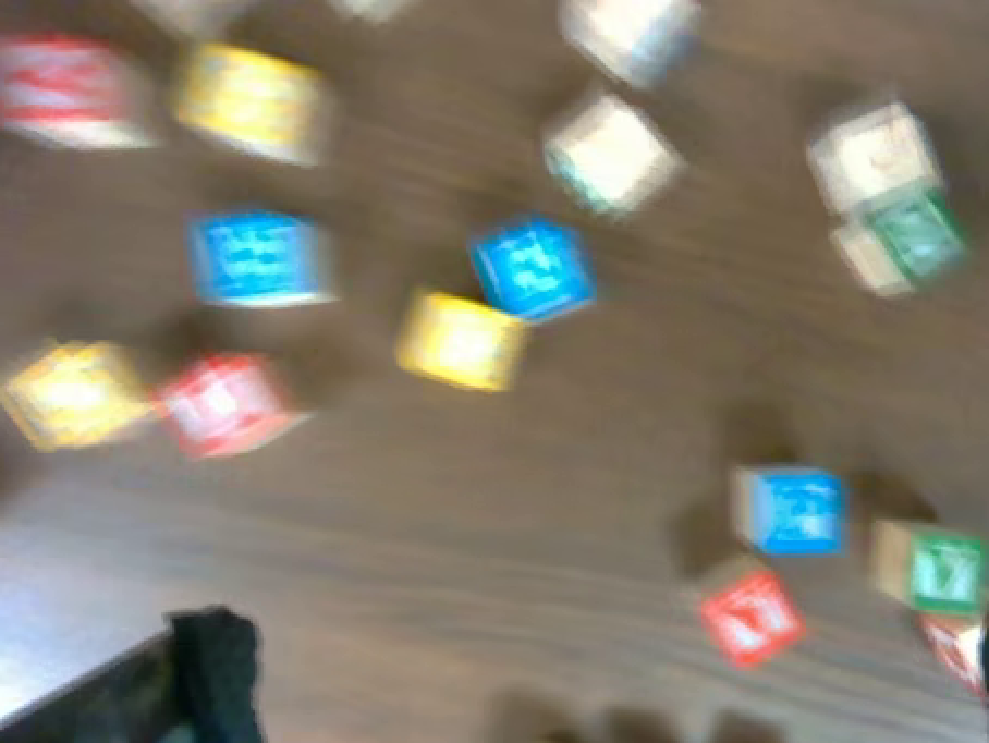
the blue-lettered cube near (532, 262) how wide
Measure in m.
0.040 meters, roughly.
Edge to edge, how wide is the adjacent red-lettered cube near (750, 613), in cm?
About 3.4 centimeters.
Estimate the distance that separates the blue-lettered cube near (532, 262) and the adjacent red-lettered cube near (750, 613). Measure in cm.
Close to 16.1 centimeters.
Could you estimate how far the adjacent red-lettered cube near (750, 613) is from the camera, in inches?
11.0 inches, roughly.
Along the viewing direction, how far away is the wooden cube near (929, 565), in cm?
About 28.2 centimeters from the camera.
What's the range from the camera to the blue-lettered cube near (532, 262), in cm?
The camera is 27.0 centimeters from the blue-lettered cube near (532, 262).
